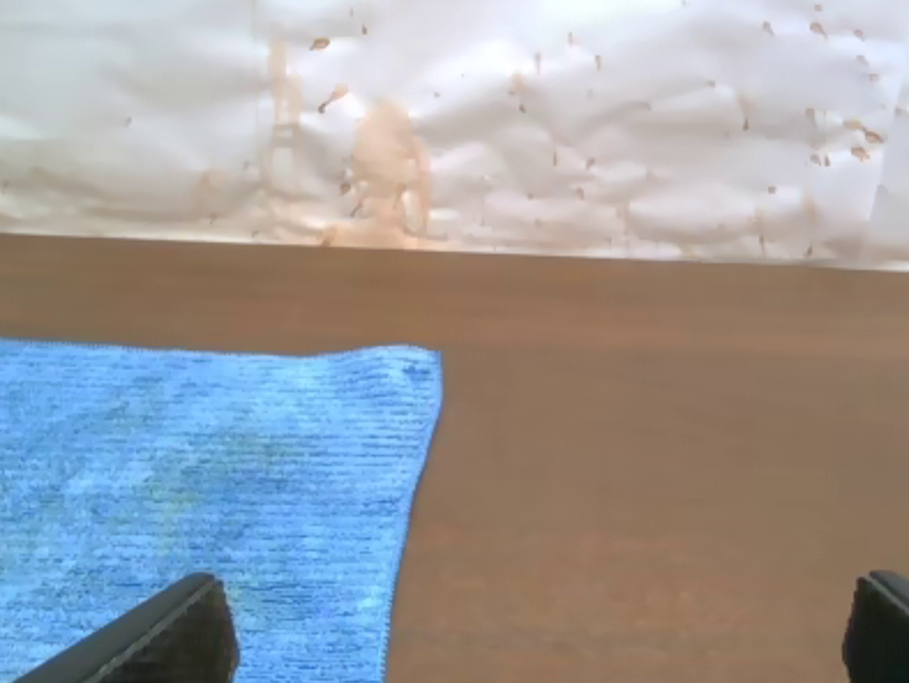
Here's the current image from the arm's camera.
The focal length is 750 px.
Q: Does the blue cloth at (84, 469) lie on the left-hand or right-hand side of the gripper?
A: Left
Q: how much further forward from the fingertips to the blue cloth at (84, 469)
A: Approximately 21.7 cm
